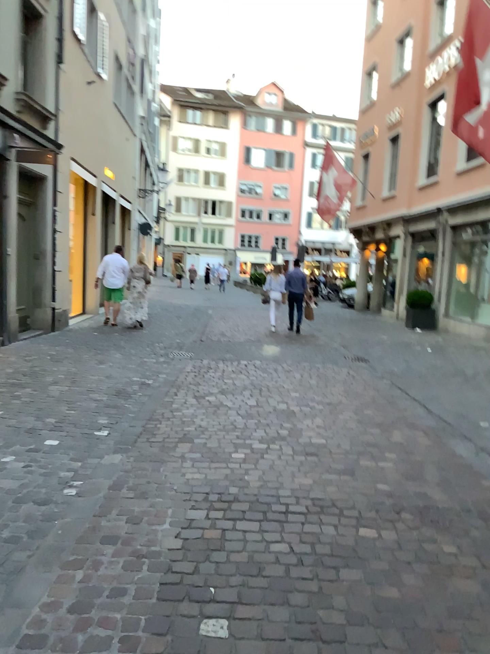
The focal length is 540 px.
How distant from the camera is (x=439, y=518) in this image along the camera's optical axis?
3.10 metres

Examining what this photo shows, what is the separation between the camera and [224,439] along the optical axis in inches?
171

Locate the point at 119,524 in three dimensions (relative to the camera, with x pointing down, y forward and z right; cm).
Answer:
(107, 285, -65)

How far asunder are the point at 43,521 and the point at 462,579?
211 centimetres

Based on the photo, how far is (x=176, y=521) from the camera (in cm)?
288

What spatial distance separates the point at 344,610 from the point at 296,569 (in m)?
0.33

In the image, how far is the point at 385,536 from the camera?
9.25ft

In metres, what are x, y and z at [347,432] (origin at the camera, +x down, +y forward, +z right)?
(0.98, 4.74, 0.90)

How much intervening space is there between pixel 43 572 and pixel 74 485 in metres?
0.94

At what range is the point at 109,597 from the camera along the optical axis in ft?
7.19

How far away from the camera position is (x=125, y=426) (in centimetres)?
454

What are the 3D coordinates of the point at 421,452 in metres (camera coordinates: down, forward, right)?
(1.05, 4.30, 1.41)

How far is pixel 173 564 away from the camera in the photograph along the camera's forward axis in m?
2.45

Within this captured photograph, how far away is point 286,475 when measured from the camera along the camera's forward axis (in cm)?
361

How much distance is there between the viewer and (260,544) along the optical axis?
2668 mm
